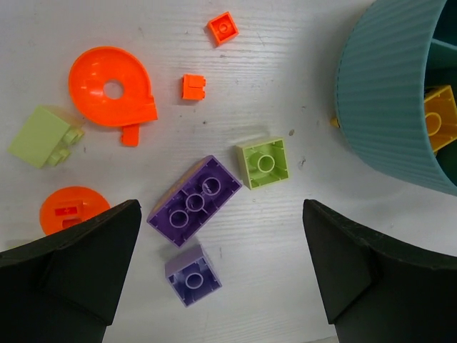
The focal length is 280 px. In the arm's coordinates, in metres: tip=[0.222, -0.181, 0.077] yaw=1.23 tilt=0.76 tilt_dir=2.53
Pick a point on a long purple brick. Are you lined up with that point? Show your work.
Long purple brick: pixel (194, 200)
Going straight down, the gripper lands at: (205, 187)
Offset right in the image: about -0.007 m
Offset up in the image: about -0.010 m
Image right, in the arm's axes = (cos(yaw), sin(yaw)) = (cos(1.23), sin(1.23)) = (0.334, 0.942)
Image up, in the arm's axes = (-sin(yaw), cos(yaw)) = (-0.942, 0.334)
Move = offset right * image right + offset up * image up = -0.007 * (0.334, 0.942) + (-0.010) * (-0.942, 0.334) = (0.007, -0.010) m
Target = tip + move = (0.222, -0.181) + (0.007, -0.010) = (0.229, -0.191) m
Distance to move = sqrt(0.007^2 + (-0.010)^2) = 0.012 m
Lined up (within 0.02 m)? 0.012 < 0.02, so yes
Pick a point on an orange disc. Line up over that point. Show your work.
Orange disc: pixel (71, 209)
Going straight down, the gripper lands at: (205, 187)
Offset right in the image: about -0.087 m
Offset up in the image: about -0.010 m
Image right, in the arm's axes = (cos(yaw), sin(yaw)) = (cos(1.23), sin(1.23)) = (0.334, 0.942)
Image up, in the arm's axes = (-sin(yaw), cos(yaw)) = (-0.942, 0.334)
Move = offset right * image right + offset up * image up = -0.087 * (0.334, 0.942) + (-0.010) * (-0.942, 0.334) = (-0.020, -0.085) m
Target = tip + move = (0.222, -0.181) + (-0.020, -0.085) = (0.202, -0.266) m
Distance to move = sqrt((-0.020)^2 + (-0.085)^2) = 0.087 m
Lined up before moving (within 0.02 m)? 0.087 >= 0.02, so no
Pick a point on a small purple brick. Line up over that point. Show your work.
Small purple brick: pixel (191, 275)
Going straight down, the gripper lands at: (205, 187)
Offset right in the image: about -0.011 m
Offset up in the image: about -0.068 m
Image right, in the arm's axes = (cos(yaw), sin(yaw)) = (cos(1.23), sin(1.23)) = (0.334, 0.942)
Image up, in the arm's axes = (-sin(yaw), cos(yaw)) = (-0.942, 0.334)
Move = offset right * image right + offset up * image up = -0.011 * (0.334, 0.942) + (-0.068) * (-0.942, 0.334) = (0.060, -0.033) m
Target = tip + move = (0.222, -0.181) + (0.060, -0.033) = (0.282, -0.214) m
Distance to move = sqrt(0.060^2 + (-0.033)^2) = 0.068 m
Lined up before moving (within 0.02 m)? 0.068 >= 0.02, so no
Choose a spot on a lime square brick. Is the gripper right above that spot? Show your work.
Lime square brick: pixel (263, 162)
Going straight down, the gripper lands at: (205, 187)
Offset right in the image: about 0.044 m
Offset up in the image: about 0.016 m
Image right, in the arm's axes = (cos(yaw), sin(yaw)) = (cos(1.23), sin(1.23)) = (0.334, 0.942)
Image up, in the arm's axes = (-sin(yaw), cos(yaw)) = (-0.942, 0.334)
Move = offset right * image right + offset up * image up = 0.044 * (0.334, 0.942) + 0.016 * (-0.942, 0.334) = (0.000, 0.047) m
Target = tip + move = (0.222, -0.181) + (0.000, 0.047) = (0.222, -0.134) m
Distance to move = sqrt(0.000^2 + 0.047^2) = 0.047 m
Lined up (within 0.02 m)? 0.047 >= 0.02, so no
